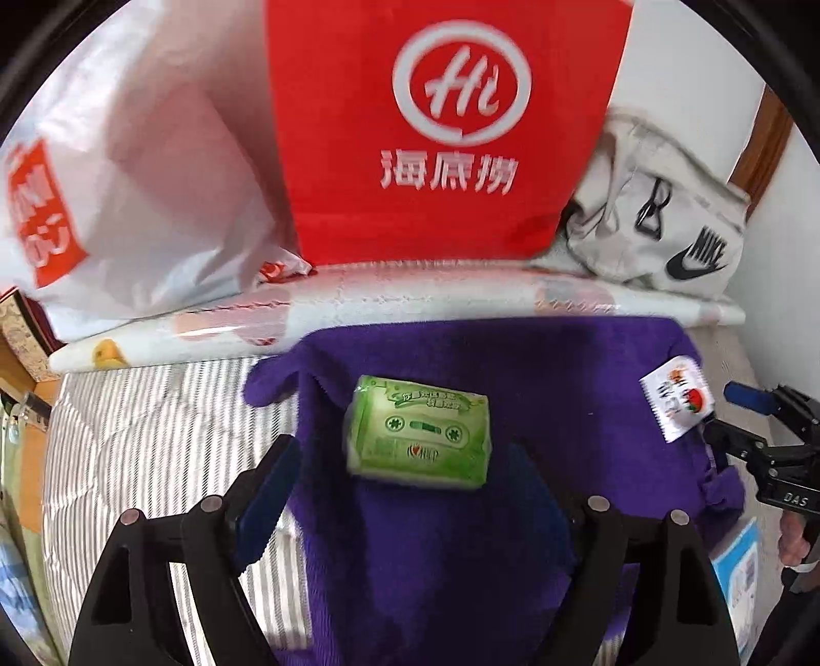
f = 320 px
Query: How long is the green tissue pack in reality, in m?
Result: approx. 0.079 meters
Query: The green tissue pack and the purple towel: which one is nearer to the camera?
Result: the green tissue pack
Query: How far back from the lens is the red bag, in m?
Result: approx. 0.158 meters
